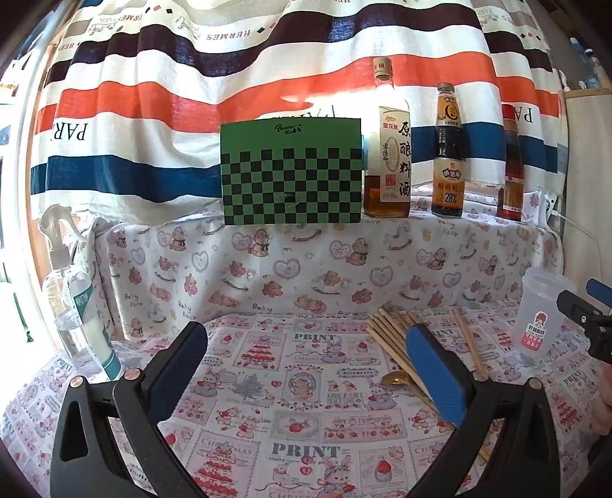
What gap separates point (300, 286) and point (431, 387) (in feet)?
0.852

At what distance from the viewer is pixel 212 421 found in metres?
0.160

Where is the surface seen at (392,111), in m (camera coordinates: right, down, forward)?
(0.121, -0.200, 0.265)

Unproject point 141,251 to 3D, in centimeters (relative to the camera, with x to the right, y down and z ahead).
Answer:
(-27.1, -0.8, 32.2)

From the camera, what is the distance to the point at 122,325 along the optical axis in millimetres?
326

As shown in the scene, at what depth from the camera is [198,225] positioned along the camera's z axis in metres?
0.311

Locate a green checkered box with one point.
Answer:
[291,172]

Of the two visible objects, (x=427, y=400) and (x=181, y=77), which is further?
(x=181, y=77)

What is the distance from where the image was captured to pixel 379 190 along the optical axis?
30.2 centimetres

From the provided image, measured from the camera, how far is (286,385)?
211 millimetres

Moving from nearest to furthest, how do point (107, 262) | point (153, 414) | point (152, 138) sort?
point (153, 414)
point (152, 138)
point (107, 262)

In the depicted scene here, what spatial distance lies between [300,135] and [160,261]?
27.9 cm

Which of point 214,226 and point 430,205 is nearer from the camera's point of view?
point 214,226

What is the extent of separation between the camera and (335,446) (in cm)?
14.1

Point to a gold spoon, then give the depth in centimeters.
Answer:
[393,378], 20.7 centimeters

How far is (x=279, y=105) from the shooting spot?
334 mm

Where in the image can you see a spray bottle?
(76, 303)

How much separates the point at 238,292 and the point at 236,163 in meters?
0.181

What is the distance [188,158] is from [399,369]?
407 millimetres

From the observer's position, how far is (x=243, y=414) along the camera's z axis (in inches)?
6.77
